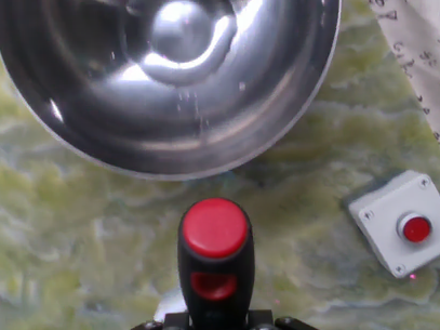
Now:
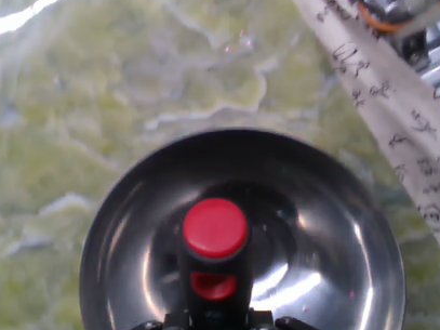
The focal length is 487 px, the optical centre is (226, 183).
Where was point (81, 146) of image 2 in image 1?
out of view
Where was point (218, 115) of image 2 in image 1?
out of view
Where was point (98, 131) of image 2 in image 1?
out of view
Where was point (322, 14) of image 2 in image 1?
out of view
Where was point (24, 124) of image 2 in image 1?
out of view
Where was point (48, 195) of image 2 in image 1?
out of view
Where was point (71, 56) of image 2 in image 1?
out of view
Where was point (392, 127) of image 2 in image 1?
out of view
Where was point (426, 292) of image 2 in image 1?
[367, 86]
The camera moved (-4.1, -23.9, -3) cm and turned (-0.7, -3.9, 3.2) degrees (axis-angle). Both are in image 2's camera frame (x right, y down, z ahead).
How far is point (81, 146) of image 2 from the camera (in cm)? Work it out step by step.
Same point in image 1: out of view, so can't triangulate
Estimated depth: about 54.2 cm
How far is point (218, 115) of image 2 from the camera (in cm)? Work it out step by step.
Same point in image 1: out of view, so can't triangulate
Estimated depth: about 52.7 cm
